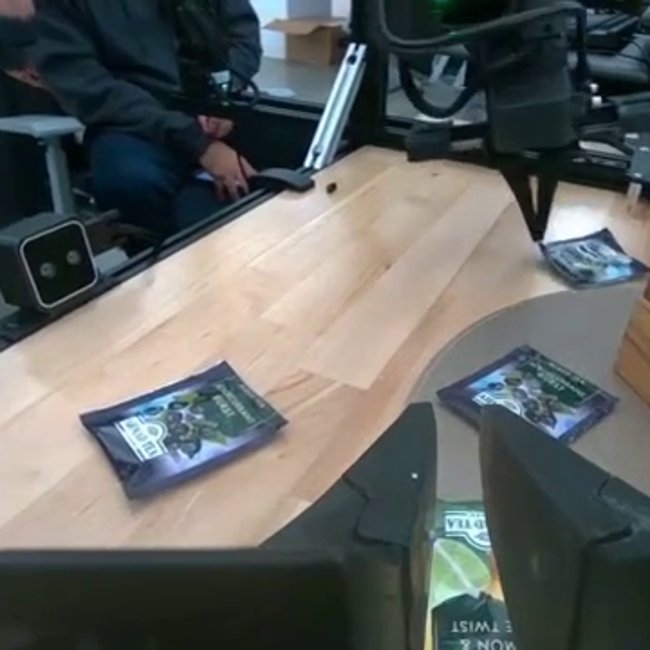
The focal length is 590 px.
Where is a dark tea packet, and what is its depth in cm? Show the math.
Pixel: (170, 434)
Edges: (109, 457), (261, 399)
Size in the image = sqrt((261 - 109)^2 + (457 - 399)^2) = 163 px
True size: about 7.2 cm
Depth = focal length * true size / size in the image = 590 * 7.2 / 163 = 26.1 cm
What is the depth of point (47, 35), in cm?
116.6
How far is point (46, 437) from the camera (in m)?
0.27
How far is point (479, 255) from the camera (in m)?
0.46
